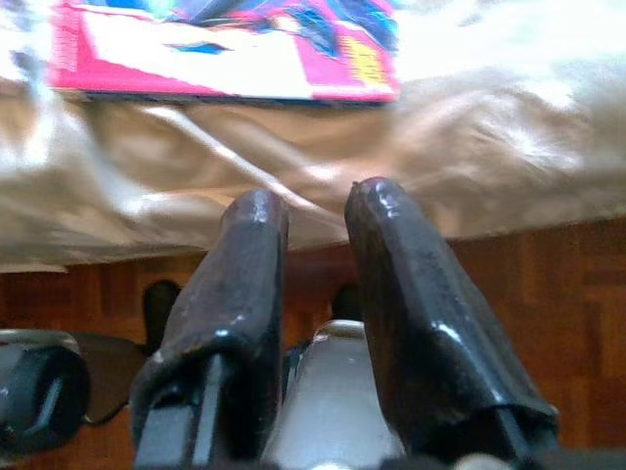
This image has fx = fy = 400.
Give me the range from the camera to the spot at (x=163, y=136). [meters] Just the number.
0.240

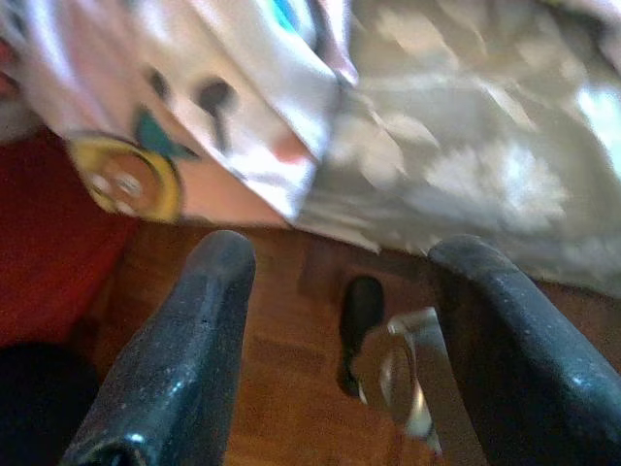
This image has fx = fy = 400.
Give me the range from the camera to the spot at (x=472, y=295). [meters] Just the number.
0.077

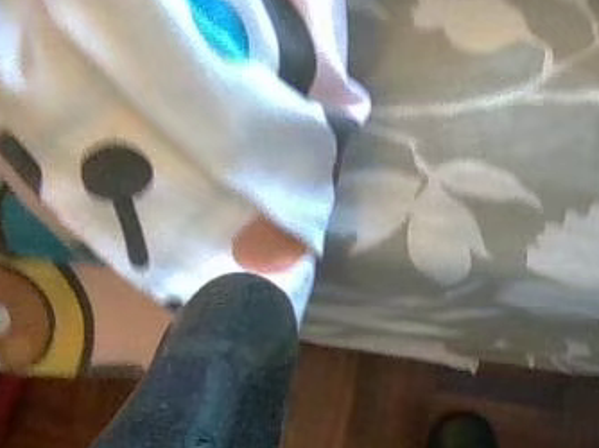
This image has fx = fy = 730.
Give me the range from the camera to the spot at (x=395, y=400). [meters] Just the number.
0.675

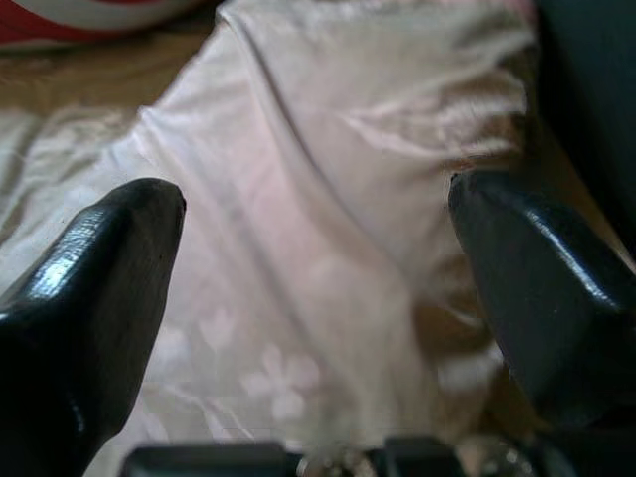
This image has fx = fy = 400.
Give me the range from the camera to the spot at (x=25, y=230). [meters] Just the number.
0.409

